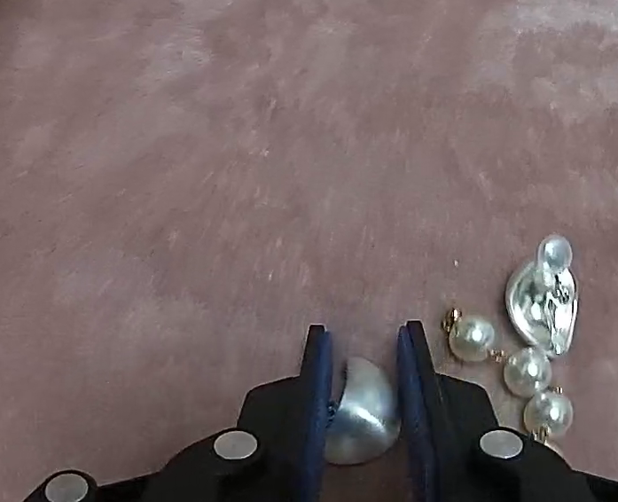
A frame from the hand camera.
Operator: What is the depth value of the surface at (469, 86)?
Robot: 14.7 centimetres or so.
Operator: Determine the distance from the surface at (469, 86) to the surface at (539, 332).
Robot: Estimated: 7.3 centimetres.
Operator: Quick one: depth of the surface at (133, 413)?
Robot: It's 11.3 centimetres away.
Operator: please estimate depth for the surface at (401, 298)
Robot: Looks like 12.5 centimetres.
